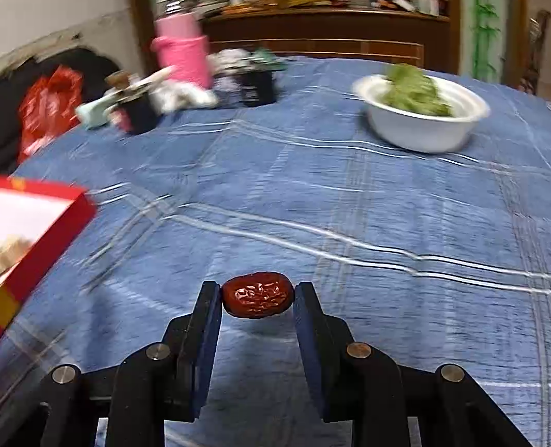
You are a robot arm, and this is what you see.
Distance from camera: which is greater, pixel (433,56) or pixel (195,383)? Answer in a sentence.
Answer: In this photo, of pixel (433,56) and pixel (195,383), the more distant one is pixel (433,56).
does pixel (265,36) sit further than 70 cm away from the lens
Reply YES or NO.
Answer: YES
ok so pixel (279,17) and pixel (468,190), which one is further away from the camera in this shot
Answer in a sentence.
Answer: In terms of distance to the camera, between pixel (279,17) and pixel (468,190) the larger belongs to pixel (279,17).
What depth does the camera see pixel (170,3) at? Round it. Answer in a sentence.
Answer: The range from the camera to pixel (170,3) is 40 cm.
